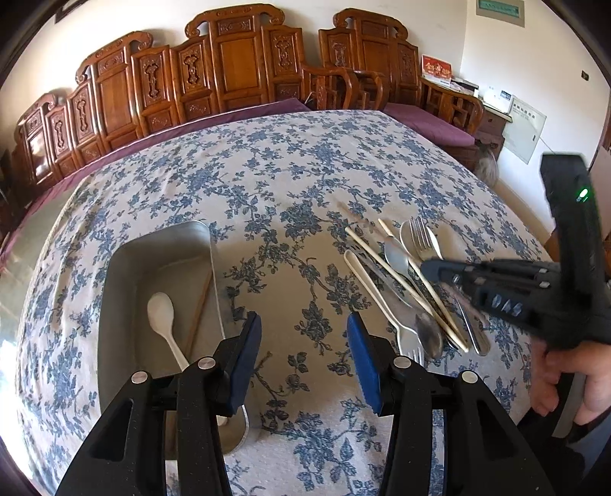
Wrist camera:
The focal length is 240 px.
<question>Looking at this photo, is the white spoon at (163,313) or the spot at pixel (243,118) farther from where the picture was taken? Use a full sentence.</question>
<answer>Of the white spoon at (163,313) and the spot at pixel (243,118), the more remote from the camera is the spot at pixel (243,118).</answer>
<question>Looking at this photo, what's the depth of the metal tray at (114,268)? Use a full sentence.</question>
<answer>From the lens, the metal tray at (114,268) is about 18.7 cm away.</answer>
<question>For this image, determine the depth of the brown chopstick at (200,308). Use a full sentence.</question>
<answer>From the viewpoint of this photo, the brown chopstick at (200,308) is 21.5 cm away.</answer>
